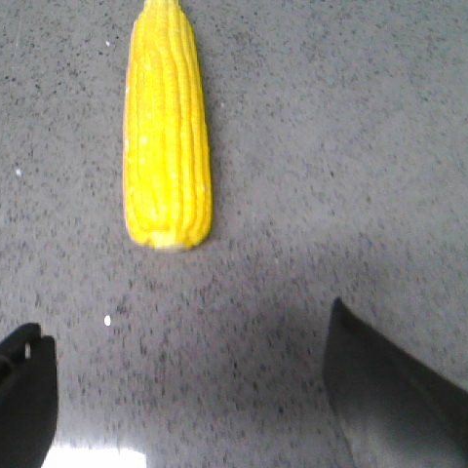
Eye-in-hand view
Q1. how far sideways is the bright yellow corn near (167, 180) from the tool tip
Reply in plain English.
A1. 0.4 inches to the left to line up with the bright yellow corn.

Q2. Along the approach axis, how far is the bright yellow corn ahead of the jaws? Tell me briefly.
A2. Approx. 6.1 inches.

